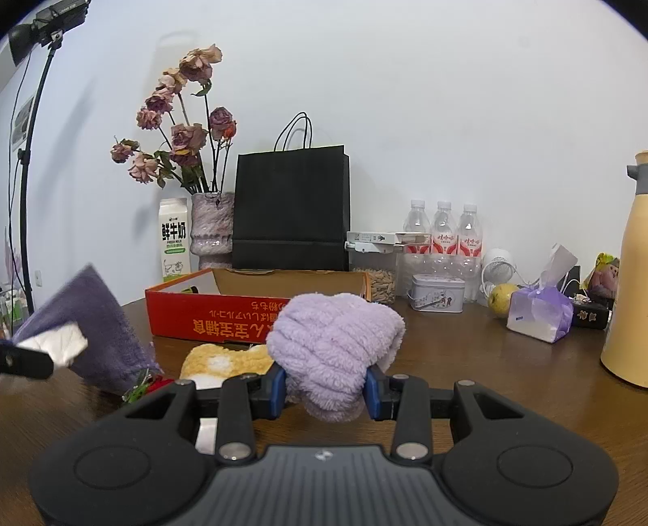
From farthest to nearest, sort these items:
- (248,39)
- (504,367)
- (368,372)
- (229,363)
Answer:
(248,39), (504,367), (229,363), (368,372)

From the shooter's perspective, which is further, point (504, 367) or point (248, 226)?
point (248, 226)

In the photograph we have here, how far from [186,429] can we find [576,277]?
0.826 m

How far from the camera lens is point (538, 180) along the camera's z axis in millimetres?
587

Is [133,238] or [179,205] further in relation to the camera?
[133,238]

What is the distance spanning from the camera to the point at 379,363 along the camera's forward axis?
0.140 m

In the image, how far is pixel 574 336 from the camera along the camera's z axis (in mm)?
413

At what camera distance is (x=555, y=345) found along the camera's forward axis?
1.248 feet

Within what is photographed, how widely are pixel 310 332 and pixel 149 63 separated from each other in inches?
48.00

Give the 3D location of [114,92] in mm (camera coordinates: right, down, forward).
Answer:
(-832, -787, 765)

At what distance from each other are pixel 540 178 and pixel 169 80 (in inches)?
36.66

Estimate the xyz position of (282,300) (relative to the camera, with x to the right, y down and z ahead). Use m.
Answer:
(-0.054, 0.010, 0.374)

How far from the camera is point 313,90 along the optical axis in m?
0.656

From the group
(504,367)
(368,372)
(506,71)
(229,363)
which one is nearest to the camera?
(368,372)

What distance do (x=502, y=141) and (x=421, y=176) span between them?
24.5 cm

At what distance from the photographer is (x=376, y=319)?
14.5 cm

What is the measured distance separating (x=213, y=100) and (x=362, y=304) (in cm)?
87.0

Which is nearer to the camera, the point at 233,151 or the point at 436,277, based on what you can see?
the point at 436,277

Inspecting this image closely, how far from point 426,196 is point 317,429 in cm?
60.3

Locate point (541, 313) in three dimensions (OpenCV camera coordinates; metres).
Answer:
(0.362, 0.037, 0.409)

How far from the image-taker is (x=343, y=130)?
0.668 meters

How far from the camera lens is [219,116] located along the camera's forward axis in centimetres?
53.2

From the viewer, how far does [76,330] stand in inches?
6.65
